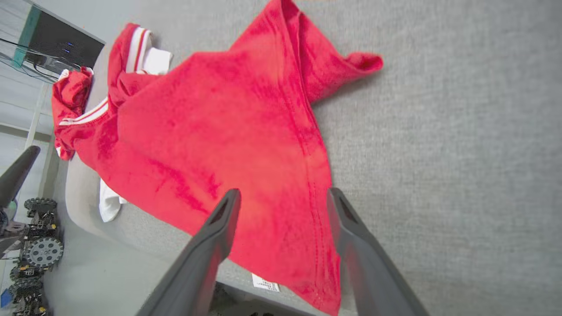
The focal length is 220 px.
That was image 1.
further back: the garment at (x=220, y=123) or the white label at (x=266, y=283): The garment.
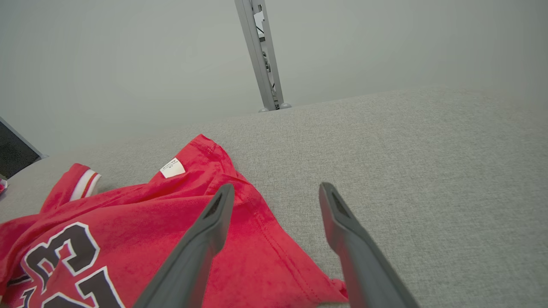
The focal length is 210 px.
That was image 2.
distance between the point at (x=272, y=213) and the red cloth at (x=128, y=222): 0.120m.
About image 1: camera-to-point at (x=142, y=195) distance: 0.224m.
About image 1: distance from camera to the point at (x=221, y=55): 0.159m.
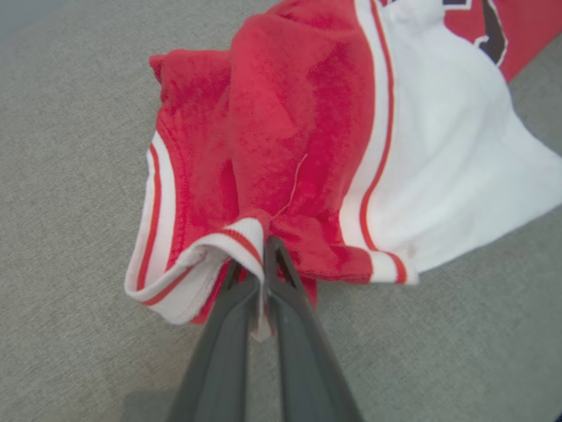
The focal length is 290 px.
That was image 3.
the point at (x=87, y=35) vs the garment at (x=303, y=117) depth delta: 0.088m.
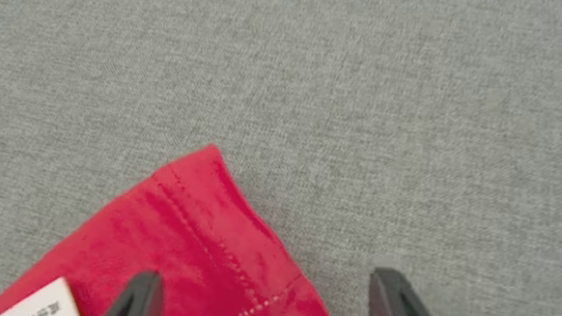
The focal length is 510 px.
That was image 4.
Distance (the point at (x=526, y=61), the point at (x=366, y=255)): 0.080m.
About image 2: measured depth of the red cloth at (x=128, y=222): 0.171m.
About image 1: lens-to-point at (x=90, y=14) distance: 0.748m.
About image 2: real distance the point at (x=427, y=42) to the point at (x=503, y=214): 0.554m.
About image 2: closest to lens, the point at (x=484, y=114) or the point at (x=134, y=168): The point at (x=484, y=114).
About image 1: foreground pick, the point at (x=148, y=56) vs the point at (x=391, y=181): The point at (x=391, y=181).
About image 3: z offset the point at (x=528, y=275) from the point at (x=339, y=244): 0.023m.
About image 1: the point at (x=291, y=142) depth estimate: 0.143m.
